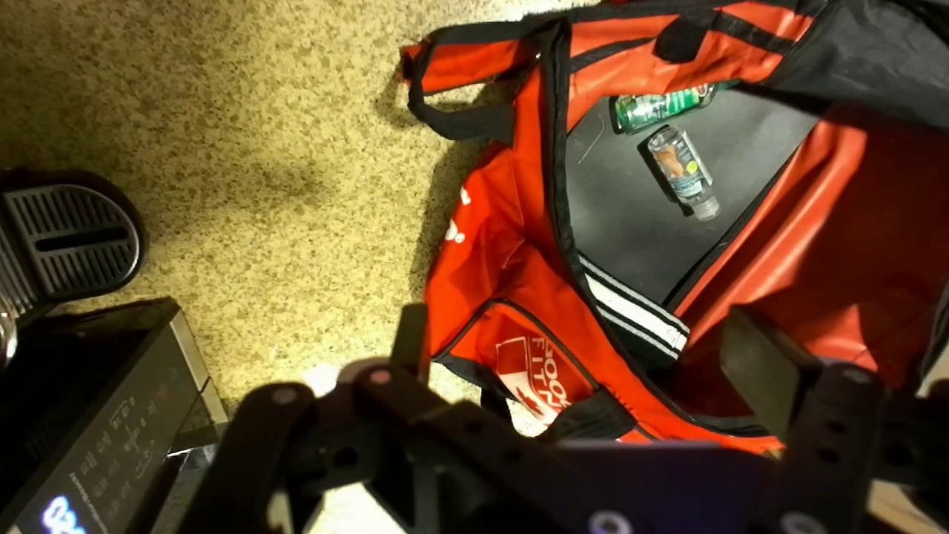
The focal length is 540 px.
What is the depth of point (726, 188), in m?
0.552
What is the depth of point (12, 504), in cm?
26.8
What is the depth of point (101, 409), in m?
0.343
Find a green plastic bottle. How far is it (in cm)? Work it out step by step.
Pixel: (659, 110)
Endpoints: (611, 117), (707, 104)
Apparent size = √((707 - 611)² + (117 - 104)²) = 97 px
Real size ≈ 8.7 cm
Depth = focal length × real size / apparent size = 540 × 8.7 / 97 = 48.4 cm
